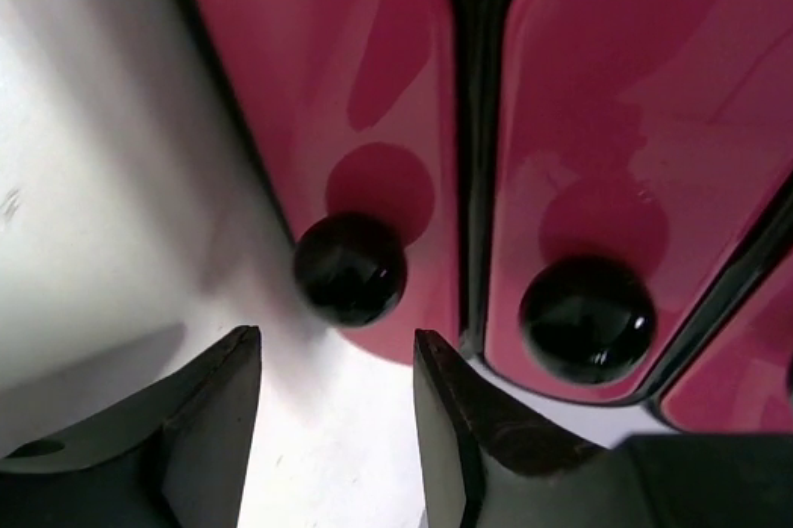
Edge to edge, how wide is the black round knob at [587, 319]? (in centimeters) 3.0 centimetres
